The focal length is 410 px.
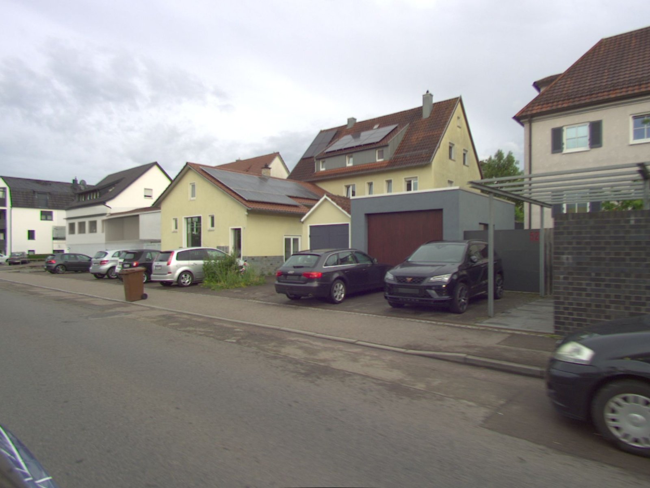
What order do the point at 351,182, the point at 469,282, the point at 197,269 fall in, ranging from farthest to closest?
the point at 351,182, the point at 197,269, the point at 469,282

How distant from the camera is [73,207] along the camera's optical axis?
53365mm

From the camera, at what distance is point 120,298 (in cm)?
1393

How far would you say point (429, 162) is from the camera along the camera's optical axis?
26.1 meters

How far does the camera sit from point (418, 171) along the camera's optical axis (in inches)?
1049

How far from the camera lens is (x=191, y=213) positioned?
24541 mm

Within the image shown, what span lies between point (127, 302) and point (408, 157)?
19750 millimetres

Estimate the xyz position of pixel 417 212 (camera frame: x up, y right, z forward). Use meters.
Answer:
(1.09, 3.30, 14.30)

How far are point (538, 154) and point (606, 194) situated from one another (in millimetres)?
8807

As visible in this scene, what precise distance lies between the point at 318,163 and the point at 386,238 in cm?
1866

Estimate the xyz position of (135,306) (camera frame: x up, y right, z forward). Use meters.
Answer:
(-1.76, -5.52, 11.91)

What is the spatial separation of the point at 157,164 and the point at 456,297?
5019cm

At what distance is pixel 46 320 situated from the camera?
30.1ft

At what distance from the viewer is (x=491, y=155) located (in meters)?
44.9

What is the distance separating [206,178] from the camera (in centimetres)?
2353

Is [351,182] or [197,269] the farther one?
[351,182]

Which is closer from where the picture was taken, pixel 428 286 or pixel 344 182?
pixel 428 286

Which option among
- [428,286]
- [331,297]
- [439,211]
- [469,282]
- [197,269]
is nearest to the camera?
[428,286]

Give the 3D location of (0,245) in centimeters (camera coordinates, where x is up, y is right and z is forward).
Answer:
(-20, -4593, 5830)

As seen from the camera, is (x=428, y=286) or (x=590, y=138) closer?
(x=428, y=286)

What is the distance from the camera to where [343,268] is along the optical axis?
11078 mm

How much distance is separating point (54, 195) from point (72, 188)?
4.52 metres

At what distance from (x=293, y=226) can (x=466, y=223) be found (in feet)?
40.1
